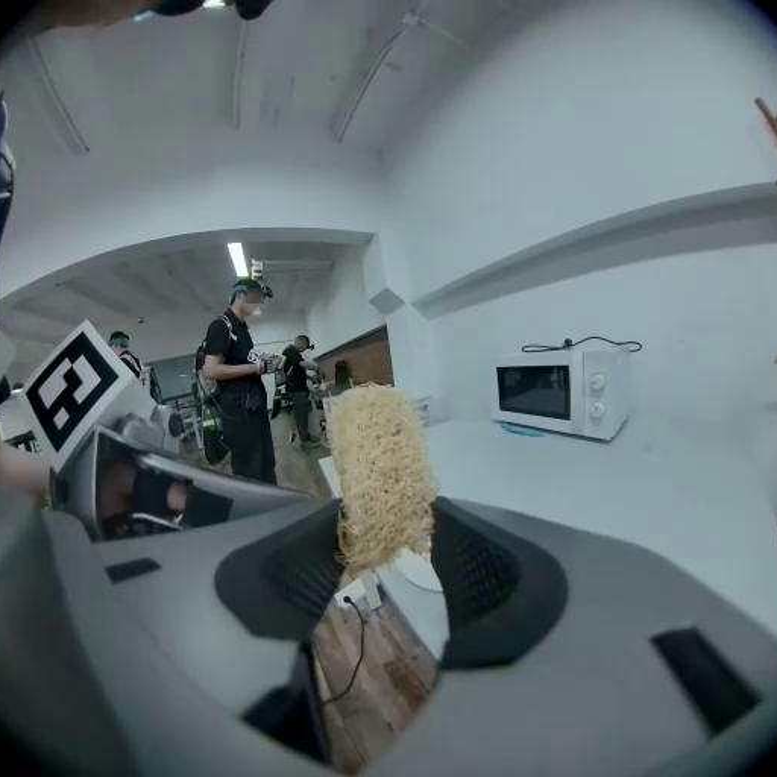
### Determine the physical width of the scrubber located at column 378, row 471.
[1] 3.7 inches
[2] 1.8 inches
2

